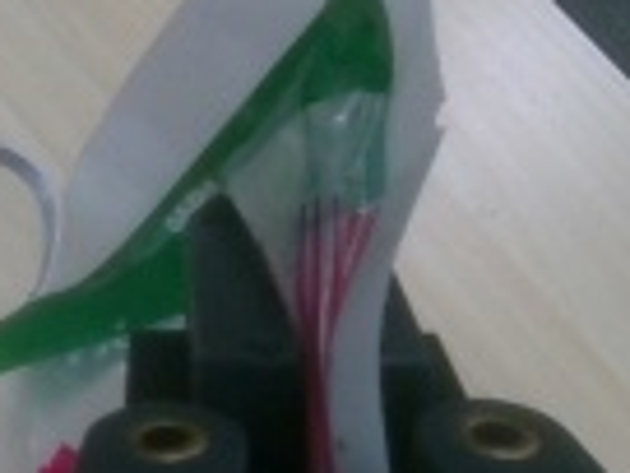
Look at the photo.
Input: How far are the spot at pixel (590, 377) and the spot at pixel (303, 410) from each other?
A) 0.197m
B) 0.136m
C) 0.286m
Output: C
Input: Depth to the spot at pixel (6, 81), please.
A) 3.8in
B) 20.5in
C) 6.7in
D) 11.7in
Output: D
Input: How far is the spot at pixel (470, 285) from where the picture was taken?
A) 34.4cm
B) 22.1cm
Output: A
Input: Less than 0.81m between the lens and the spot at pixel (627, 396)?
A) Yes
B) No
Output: A
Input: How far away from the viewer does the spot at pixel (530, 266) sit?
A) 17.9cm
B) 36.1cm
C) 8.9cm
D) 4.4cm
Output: B
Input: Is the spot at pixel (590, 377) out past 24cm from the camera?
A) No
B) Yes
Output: B
